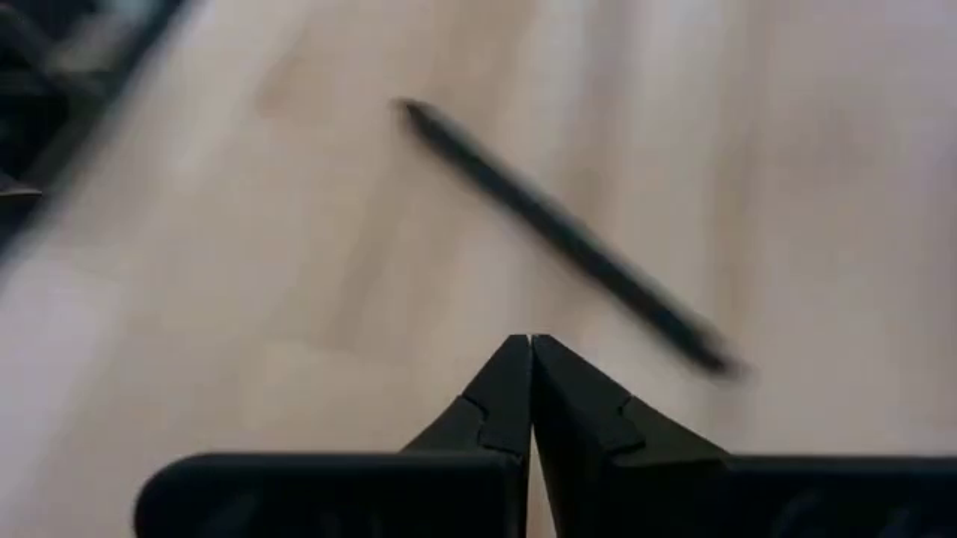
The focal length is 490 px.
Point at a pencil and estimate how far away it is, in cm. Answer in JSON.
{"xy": [643, 296], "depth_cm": 15.9}
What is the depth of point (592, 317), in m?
0.16
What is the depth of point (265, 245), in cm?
16.2
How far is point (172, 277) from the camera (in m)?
0.16
